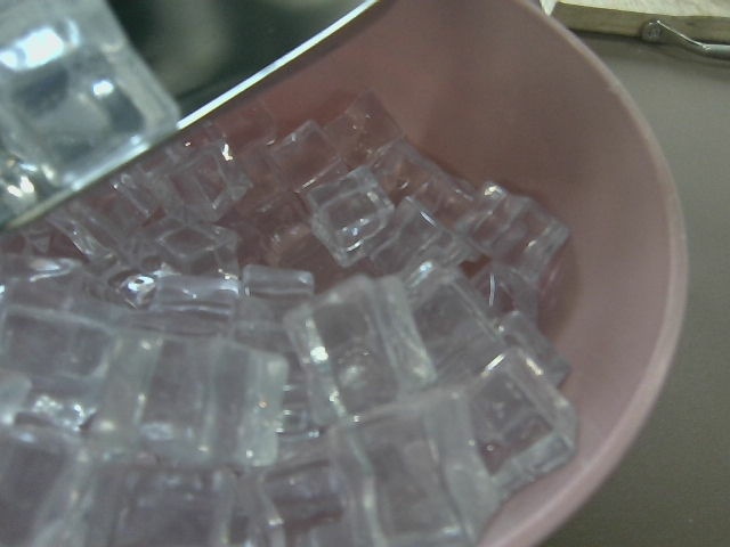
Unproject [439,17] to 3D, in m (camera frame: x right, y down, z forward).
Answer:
(0.026, -0.090, 0.183)

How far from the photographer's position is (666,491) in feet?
0.616

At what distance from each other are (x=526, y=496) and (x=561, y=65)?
0.431ft

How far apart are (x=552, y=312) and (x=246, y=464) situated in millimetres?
101

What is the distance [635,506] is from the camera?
184mm

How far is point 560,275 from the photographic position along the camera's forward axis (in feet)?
0.547

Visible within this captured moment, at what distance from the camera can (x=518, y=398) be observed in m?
0.132

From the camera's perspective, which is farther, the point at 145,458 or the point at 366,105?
the point at 366,105

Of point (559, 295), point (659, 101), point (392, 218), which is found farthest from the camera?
point (659, 101)

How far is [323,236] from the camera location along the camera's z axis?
201 mm

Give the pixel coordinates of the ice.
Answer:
[342,376]

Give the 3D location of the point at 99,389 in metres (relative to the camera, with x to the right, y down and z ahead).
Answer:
(-0.056, 0.024, 0.111)

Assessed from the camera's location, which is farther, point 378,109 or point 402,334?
point 378,109

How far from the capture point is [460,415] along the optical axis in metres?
0.118

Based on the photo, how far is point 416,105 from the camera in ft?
0.673

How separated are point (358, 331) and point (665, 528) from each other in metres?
0.135

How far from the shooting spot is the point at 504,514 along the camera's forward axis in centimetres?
10.2

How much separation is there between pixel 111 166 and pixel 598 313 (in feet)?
0.417
